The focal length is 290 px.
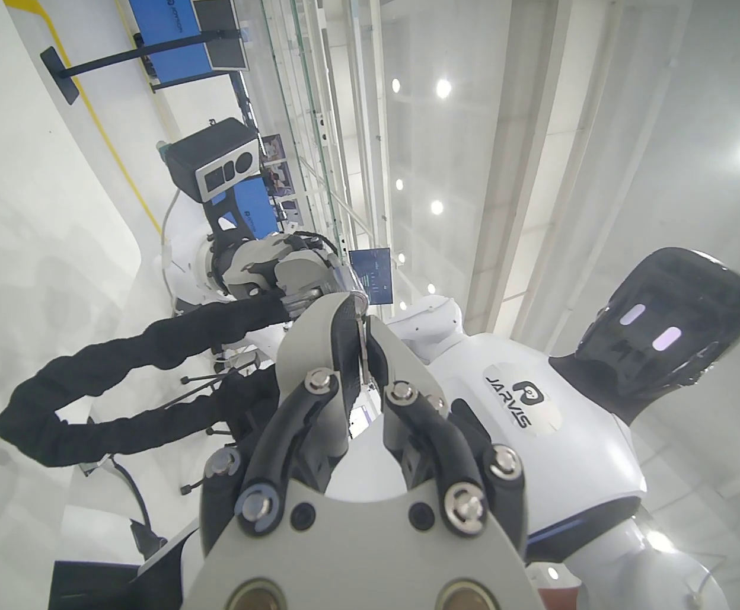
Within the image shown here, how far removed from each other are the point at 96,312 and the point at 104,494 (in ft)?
4.00

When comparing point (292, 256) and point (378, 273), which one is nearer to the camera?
point (292, 256)

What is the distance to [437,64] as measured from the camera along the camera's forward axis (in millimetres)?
4091

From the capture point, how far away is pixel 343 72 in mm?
4702

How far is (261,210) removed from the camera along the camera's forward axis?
157.08 inches

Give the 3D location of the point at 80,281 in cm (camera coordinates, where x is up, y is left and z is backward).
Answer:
(3.1, 36.1, -32.6)

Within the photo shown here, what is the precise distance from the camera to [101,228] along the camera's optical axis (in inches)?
15.95

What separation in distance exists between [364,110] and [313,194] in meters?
1.75

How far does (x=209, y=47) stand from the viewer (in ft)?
5.67

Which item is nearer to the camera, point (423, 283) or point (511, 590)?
point (511, 590)

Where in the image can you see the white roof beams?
(522, 138)

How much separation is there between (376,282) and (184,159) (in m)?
4.57

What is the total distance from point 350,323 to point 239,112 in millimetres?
4401

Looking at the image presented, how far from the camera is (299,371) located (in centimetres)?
10.3

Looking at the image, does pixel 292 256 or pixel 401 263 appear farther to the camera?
pixel 401 263

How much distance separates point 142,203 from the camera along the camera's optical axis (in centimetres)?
244.9

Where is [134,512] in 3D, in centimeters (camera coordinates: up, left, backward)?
(-90.8, 103.5, -110.2)

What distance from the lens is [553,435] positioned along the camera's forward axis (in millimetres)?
297
